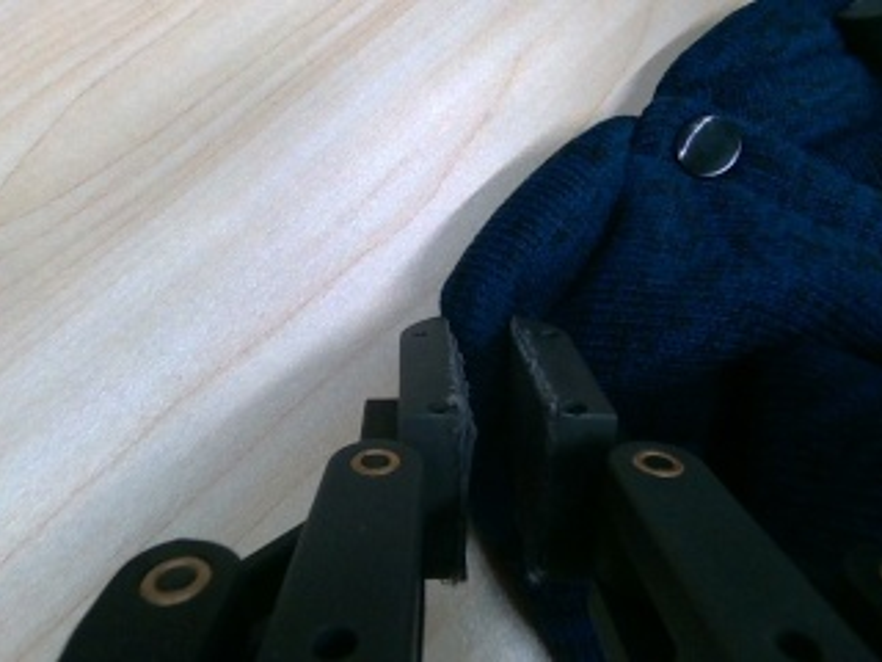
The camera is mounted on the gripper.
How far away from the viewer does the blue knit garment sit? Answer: ~96 millimeters.
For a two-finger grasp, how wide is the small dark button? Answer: ~12 millimeters.
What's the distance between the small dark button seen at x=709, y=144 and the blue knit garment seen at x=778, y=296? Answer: ~33 millimeters.
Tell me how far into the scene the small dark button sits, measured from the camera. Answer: ~110 millimeters.
